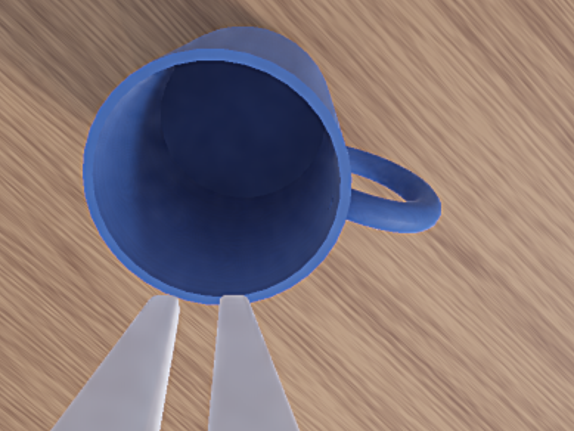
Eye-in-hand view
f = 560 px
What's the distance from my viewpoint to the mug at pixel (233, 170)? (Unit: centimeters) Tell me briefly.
Depth: 24.8 cm.
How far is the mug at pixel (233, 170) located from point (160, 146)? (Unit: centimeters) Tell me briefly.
About 3.4 cm, straight-line.
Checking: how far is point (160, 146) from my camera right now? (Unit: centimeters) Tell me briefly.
It's roughly 23.4 cm from the lens.
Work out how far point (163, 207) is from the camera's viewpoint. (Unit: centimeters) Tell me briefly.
20.8 cm.
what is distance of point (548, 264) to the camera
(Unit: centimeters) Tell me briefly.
I'd estimate 26.7 cm.
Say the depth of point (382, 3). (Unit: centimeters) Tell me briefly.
Estimated at 22.4 cm.
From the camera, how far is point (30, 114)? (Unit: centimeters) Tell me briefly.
I'd say 24.3 cm.
